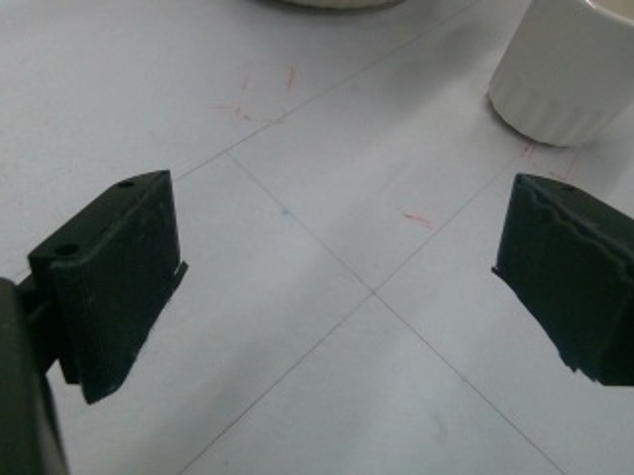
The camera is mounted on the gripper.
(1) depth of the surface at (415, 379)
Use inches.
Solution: 6.0 inches
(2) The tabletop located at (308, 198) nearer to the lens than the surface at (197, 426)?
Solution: No
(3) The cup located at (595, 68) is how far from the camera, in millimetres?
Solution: 175 millimetres
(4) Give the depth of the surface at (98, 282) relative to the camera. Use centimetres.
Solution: 6.9 centimetres
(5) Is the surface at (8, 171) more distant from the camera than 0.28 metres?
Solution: No
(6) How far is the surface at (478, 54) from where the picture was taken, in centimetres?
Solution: 25.4 centimetres
